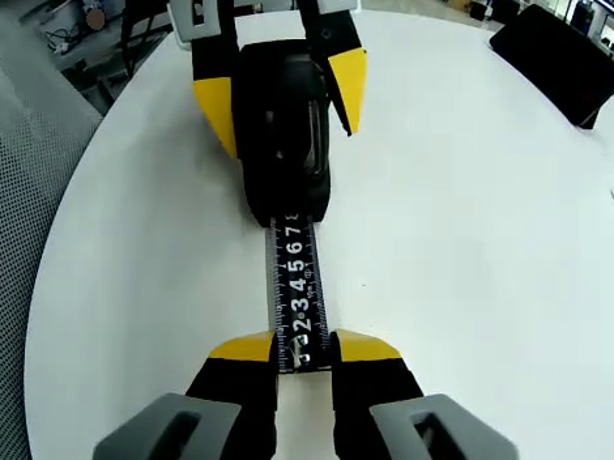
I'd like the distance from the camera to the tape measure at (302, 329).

Maybe 0.118 meters.

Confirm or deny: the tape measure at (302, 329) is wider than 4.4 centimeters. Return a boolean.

False

